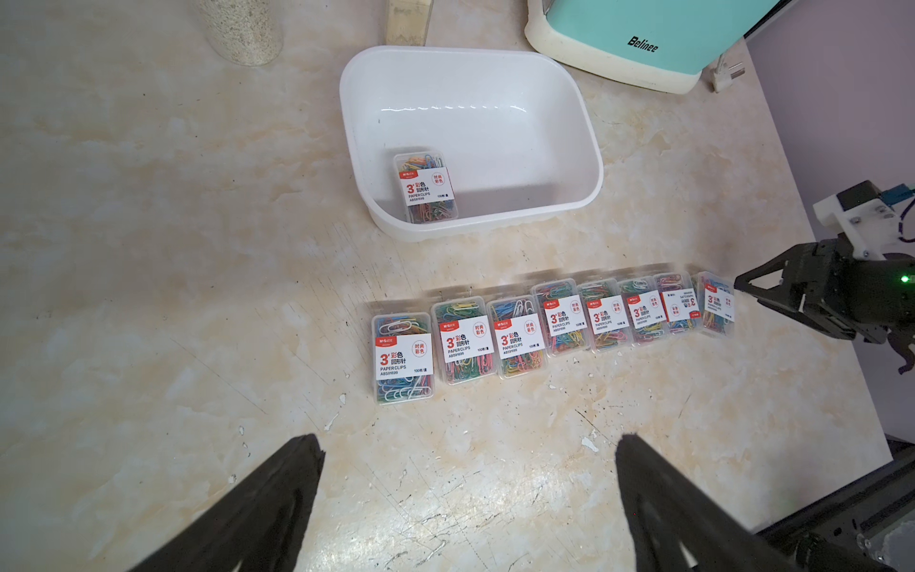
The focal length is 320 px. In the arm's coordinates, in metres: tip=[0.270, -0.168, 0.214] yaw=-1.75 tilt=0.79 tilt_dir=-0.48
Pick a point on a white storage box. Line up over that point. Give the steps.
White storage box: at (470, 124)
Going straight down, the gripper lands at: (397, 403)
Error right in the image ≈ 0.070 m
Error up in the image ≈ 0.276 m
Image right, in the arm's axes = (cos(yaw), sin(yaw)) = (cos(-1.75), sin(-1.75)) = (-0.178, -0.984)
Image up, in the arm's axes = (-sin(yaw), cos(yaw)) = (0.984, -0.178)
Move = error right · image right + error up · image up = 0.070 · (-0.178, -0.984) + 0.276 · (0.984, -0.178) = (0.259, -0.118) m
New position = tip + move = (0.270, -0.168) + (0.259, -0.118) = (0.529, -0.286) m
Length of the move = √(0.259² + (-0.118)²) = 0.285 m
Lined up before moving (within 0.02 m)? 0.285 ≥ 0.02, so no
